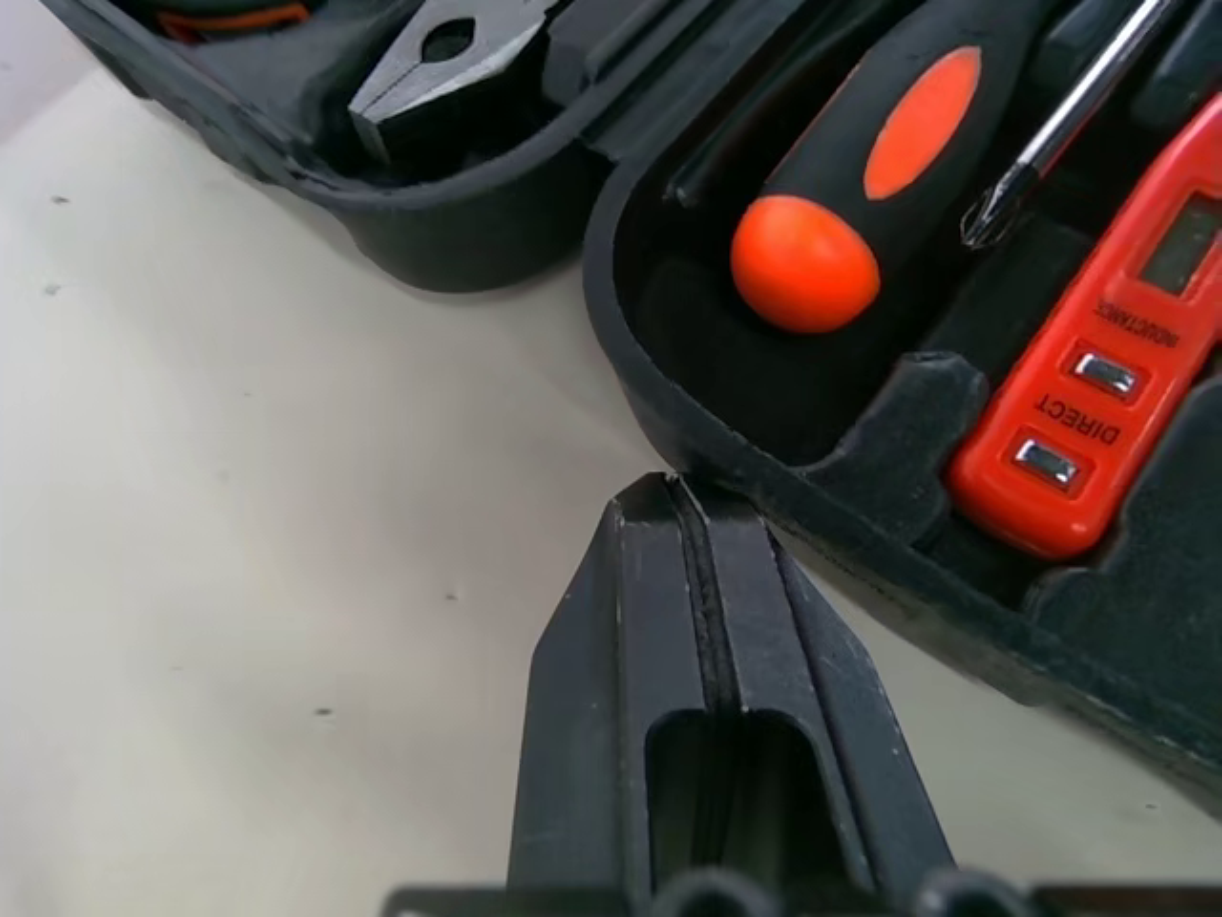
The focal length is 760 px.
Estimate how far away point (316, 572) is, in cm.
11.6
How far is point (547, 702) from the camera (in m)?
0.062
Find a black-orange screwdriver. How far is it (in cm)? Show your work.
Position in the image: (888, 153)
Opposite edges: (833, 98), (957, 194)
Size in pixels = √((957 - 833)² + (194 - 98)²) = 157 px
Actual size ≈ 2.3 cm
Depth = focal length · actual size / size in pixels = 760 · 2.3 / 157 = 11.1 cm
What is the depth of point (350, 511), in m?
0.118
